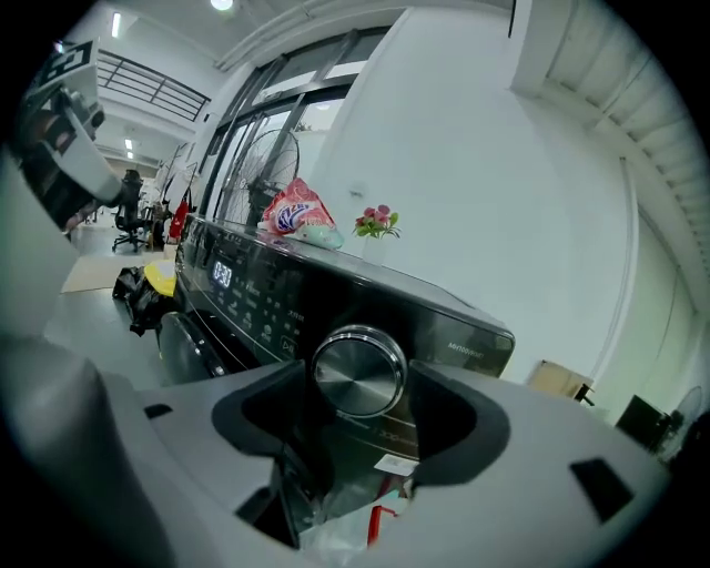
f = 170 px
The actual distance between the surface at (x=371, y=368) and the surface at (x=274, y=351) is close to four inches.
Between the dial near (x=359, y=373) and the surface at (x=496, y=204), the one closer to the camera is the dial near (x=359, y=373).
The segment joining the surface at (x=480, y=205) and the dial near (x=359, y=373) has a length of thirty-eight inches.
